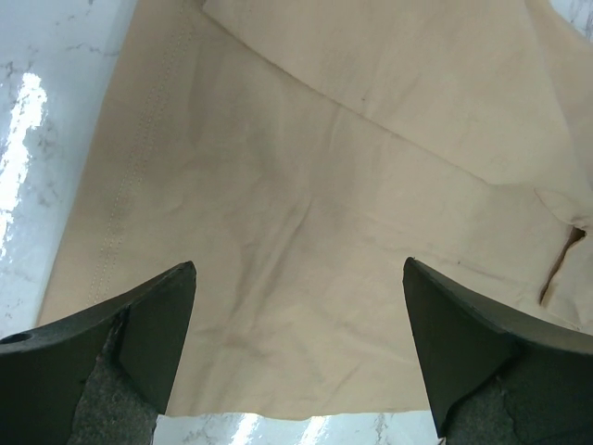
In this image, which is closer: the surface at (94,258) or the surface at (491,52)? The surface at (94,258)
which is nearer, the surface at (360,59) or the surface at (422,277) The surface at (422,277)
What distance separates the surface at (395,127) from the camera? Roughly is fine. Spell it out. Twenty-three centimetres
